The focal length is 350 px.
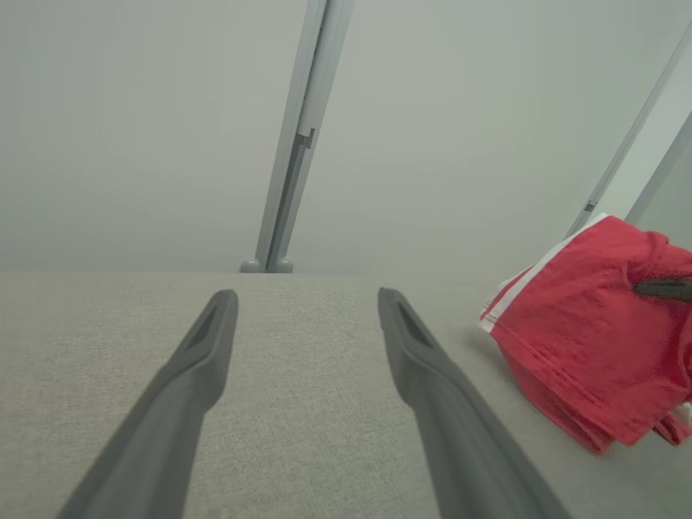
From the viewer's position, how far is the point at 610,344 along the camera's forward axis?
0.941 ft

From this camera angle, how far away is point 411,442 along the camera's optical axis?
0.226m

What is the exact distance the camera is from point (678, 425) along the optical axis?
1.102 feet

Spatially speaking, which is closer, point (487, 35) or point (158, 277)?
point (158, 277)

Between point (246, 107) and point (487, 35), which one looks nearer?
point (246, 107)

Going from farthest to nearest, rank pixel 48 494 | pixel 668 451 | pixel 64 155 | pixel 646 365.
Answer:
pixel 64 155
pixel 668 451
pixel 646 365
pixel 48 494

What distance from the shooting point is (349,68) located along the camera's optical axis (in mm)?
620

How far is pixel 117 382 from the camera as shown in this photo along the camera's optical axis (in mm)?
196

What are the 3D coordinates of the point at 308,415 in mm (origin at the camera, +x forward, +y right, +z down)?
(220, -23, 99)

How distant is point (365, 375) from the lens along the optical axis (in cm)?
27.1

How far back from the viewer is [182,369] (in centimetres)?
7.0

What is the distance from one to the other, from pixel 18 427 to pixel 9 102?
1.486ft

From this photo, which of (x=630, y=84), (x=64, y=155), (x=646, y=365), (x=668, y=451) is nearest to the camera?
(x=646, y=365)

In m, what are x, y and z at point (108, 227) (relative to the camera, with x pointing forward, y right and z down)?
(0.529, -0.372, -0.051)

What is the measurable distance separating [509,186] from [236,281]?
2.700 feet

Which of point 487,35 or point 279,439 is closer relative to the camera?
point 279,439

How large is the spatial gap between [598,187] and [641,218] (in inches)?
5.99

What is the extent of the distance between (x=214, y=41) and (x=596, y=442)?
625 mm

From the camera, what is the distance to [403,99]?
27.35 inches

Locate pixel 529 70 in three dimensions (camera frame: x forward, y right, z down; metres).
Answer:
(0.803, 0.393, -0.406)

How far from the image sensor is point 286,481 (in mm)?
176

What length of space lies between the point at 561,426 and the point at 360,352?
16.9 centimetres

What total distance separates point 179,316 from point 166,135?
0.362 m
